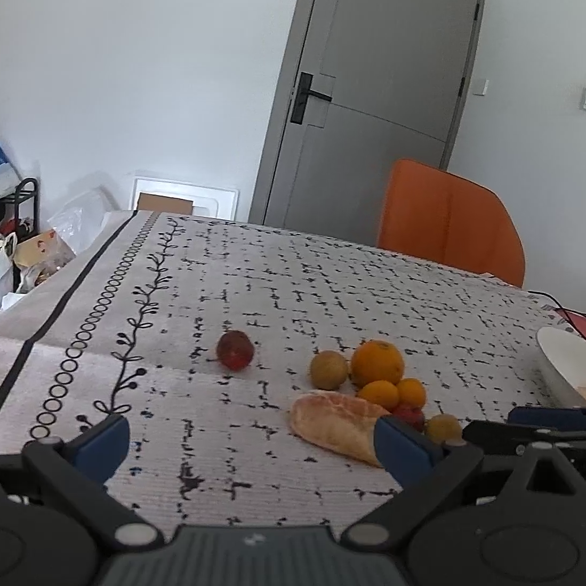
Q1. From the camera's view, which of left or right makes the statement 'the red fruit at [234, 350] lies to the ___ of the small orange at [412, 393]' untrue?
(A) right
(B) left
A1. A

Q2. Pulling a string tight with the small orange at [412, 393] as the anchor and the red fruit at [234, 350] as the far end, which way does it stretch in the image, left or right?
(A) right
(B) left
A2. B

